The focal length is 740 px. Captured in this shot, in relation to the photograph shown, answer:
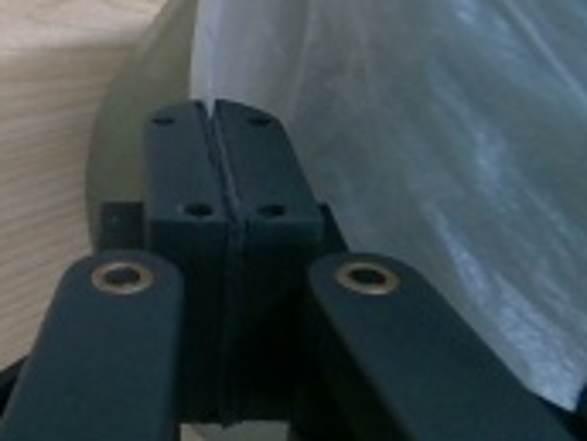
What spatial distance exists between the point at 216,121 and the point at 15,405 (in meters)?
0.07

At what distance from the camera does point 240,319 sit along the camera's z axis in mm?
91

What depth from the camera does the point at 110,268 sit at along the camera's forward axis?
0.08 meters

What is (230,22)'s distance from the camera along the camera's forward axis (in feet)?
0.44

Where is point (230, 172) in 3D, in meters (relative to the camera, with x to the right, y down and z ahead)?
(-0.009, -0.006, 0.098)

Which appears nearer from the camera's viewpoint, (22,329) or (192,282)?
(192,282)

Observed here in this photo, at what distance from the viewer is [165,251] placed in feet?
0.28

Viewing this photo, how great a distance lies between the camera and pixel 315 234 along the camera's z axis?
0.09m

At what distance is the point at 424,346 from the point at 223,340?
29 mm

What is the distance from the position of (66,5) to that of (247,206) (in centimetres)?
15.5

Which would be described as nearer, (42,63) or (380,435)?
(380,435)

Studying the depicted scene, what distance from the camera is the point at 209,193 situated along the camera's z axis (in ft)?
0.30

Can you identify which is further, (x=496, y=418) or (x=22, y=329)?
(x=22, y=329)

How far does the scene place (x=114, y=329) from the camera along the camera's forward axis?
0.225ft

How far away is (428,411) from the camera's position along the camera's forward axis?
0.06 m

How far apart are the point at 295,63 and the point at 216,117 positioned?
21 mm

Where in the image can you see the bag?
(544, 87)

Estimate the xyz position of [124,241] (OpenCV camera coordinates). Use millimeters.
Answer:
(-22, 3, 95)
